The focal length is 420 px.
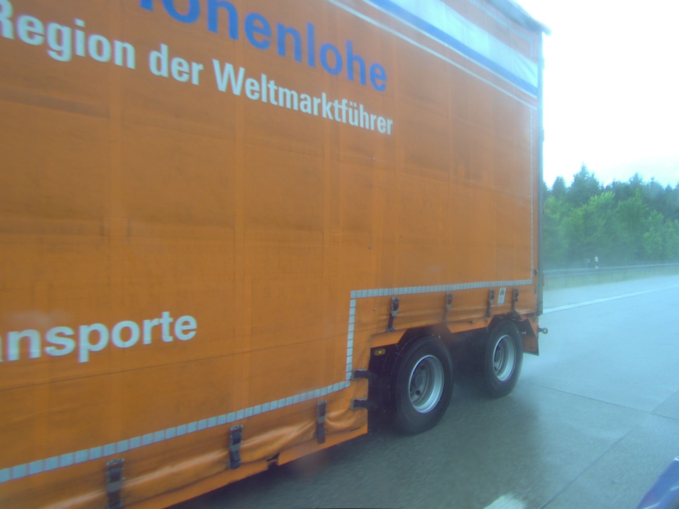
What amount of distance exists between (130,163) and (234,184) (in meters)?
0.53

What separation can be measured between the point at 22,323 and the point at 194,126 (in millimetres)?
1162

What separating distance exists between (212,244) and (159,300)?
0.39m

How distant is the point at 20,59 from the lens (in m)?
1.77

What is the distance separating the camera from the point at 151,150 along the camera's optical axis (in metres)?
2.11

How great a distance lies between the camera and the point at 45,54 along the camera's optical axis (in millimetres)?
1837

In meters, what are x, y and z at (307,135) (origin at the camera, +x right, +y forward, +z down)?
(-0.20, 2.63, -0.72)

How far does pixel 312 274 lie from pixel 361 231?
48cm

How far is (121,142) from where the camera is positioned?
203cm

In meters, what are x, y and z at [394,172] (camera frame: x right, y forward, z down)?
(0.41, 3.10, -0.59)

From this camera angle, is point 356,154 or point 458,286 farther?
point 458,286

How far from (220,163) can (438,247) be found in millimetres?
1867

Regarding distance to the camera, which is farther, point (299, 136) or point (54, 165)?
point (299, 136)

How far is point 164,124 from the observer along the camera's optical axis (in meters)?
2.13

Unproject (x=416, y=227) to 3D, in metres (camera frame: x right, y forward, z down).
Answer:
(0.61, 3.26, -0.20)

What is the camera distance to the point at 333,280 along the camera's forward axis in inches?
109

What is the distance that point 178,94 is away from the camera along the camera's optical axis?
7.03ft

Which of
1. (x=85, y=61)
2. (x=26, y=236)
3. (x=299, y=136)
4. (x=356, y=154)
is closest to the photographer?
(x=26, y=236)

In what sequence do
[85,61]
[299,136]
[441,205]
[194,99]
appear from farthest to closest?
[441,205] → [299,136] → [194,99] → [85,61]

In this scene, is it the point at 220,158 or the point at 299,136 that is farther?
the point at 299,136

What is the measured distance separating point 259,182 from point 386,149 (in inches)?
40.8

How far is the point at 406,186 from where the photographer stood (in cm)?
319

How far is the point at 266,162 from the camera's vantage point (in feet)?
8.14
